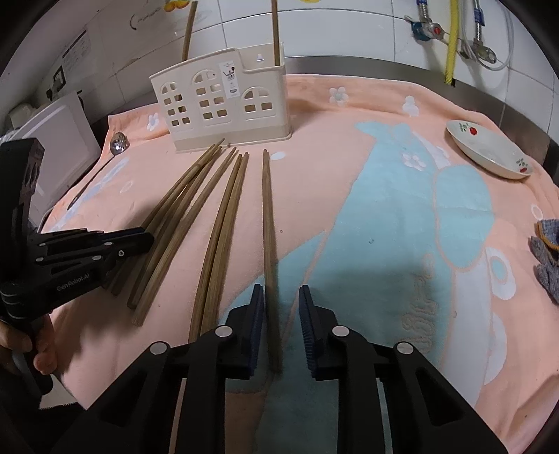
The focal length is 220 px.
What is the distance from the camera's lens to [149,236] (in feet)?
0.55

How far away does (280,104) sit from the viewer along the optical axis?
242 millimetres

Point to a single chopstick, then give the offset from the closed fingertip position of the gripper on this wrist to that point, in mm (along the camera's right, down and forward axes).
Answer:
[267, 217], offset (-10, -53, 47)

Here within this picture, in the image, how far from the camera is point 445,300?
109 millimetres

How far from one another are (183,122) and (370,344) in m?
0.34

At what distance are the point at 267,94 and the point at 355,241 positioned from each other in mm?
213

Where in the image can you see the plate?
(488, 150)

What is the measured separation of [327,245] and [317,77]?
33.7 cm

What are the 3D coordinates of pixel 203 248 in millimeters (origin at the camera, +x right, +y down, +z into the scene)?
(-61, 9, 165)

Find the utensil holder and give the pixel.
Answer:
[223, 105]

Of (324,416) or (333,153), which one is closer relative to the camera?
(324,416)

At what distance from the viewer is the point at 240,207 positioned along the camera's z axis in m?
0.19

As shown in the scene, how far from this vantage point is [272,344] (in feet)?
0.36

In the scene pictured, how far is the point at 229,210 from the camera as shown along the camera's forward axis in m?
0.19

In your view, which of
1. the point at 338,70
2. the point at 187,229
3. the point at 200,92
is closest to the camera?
the point at 187,229

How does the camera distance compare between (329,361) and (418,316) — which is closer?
(329,361)

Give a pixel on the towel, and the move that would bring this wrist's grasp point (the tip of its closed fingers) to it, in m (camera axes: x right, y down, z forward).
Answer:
(349,122), offset (0.116, -0.228, 0.179)

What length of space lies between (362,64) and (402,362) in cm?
43.5

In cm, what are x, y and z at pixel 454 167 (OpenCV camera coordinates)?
(23.5, -9.4, 20.6)

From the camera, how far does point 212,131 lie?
0.27 meters

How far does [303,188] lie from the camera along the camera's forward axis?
0.20 m
